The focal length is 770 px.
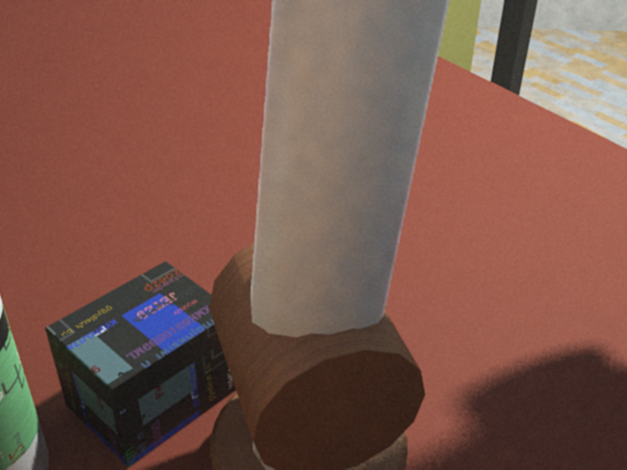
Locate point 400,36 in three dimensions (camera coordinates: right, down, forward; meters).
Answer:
(0.038, -0.086, 0.336)

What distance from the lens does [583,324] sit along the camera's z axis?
0.692 m

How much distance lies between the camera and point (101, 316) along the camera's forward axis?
569mm

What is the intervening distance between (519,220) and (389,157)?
481 millimetres

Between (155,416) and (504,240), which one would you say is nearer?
(155,416)

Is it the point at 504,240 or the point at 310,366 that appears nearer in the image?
the point at 310,366

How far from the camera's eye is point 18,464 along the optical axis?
0.527 metres

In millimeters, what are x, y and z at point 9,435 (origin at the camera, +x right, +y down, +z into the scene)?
(-198, 131, 510)

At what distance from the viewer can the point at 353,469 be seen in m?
0.527

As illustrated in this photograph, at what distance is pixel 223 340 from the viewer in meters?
0.494

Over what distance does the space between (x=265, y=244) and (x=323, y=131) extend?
0.286 feet

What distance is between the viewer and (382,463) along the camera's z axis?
0.531m

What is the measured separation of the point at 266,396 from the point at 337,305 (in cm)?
6.4

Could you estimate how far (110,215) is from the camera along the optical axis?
0.814m

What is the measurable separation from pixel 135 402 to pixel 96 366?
37mm

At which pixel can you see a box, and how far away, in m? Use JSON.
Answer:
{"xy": [141, 361], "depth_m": 0.535}

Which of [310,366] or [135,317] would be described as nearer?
[310,366]

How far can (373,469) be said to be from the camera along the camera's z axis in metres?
0.527
